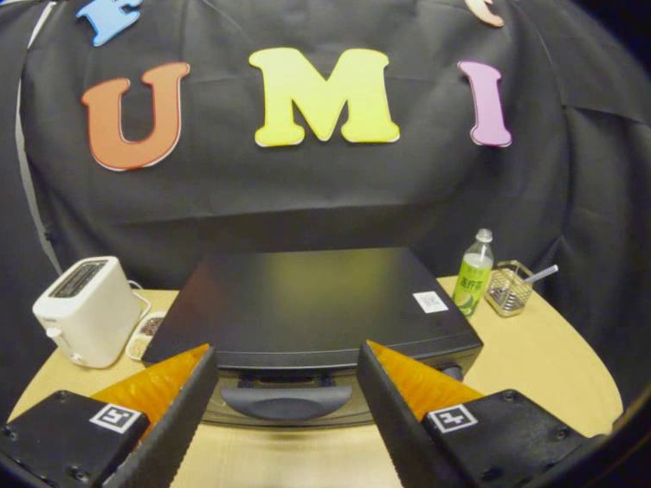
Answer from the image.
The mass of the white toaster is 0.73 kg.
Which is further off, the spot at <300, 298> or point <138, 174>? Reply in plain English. Ranking the spot at <300, 298> and point <138, 174> by depth, the farther comes out as point <138, 174>.
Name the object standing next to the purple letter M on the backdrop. The letter M is yellow, not purple.
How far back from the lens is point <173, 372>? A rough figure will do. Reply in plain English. The distance between the lens and point <173, 372> is 100 millimetres.
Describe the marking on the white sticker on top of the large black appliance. The white sticker has a black, square, code-like pattern printed on it.
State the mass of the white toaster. The white toaster has a mass of 0.73 kg.
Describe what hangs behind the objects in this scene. A black cloth backdrop decorated with colorful letters hangs behind the objects.
